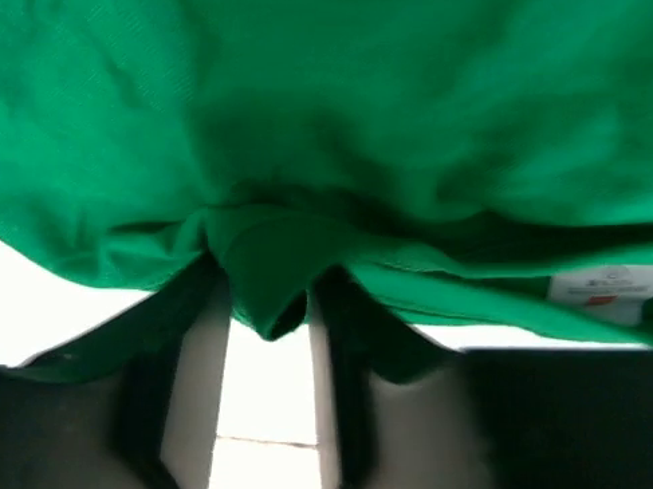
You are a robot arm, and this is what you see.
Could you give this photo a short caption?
Robot gripper pinching green fabric
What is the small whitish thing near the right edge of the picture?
A label or tag
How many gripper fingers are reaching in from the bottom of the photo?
Two
